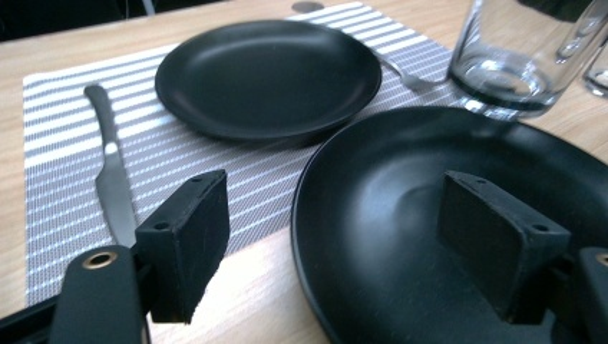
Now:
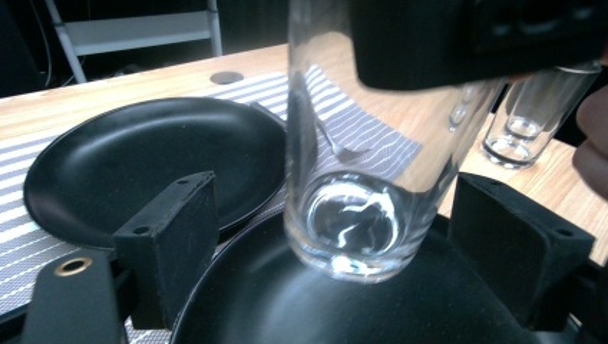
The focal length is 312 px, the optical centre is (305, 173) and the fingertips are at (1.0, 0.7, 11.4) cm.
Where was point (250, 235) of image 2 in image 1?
[351, 130]
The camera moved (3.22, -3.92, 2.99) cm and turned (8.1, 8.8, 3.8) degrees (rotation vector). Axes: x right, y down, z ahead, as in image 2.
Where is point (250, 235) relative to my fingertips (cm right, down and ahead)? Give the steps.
Same point in image 1: (351, 130)
Lens distortion: small
Corrected for the turn = (351, 130) rotated by (-8.1, -8.8, -3.8) degrees = (301, 173)
Shift in y = 173 − 235 = -62 px
Pixels from centre = 173 − 173 = 0 px
Depth = (focal length × move down − pixels from centre × move ahead) ÷ shift = (312 × (-3.92) − 0 × 2.99) ÷ (-62) = (-1223.04 − 0) ÷ (-62) = -1223.04 ÷ (-62) = 19.7 cm
Right of the camera = (x − centre x) × depth ÷ focal length = (250 − 305) × 19.7 ÷ 312 = -3.5 cm
Down from the camera = (y − centre y) × depth ÷ focal length = (235 − 173) × 19.7 ÷ 312 = 3.9 cm
From the fingertips = (right, down, depth) − fingertips = (-3.5, 3.9, 19.7) − (1.0, 0.7, 11.4) = (-4.5, 3.2, 8.3) cm
Would closing now pinch that exact spot? no
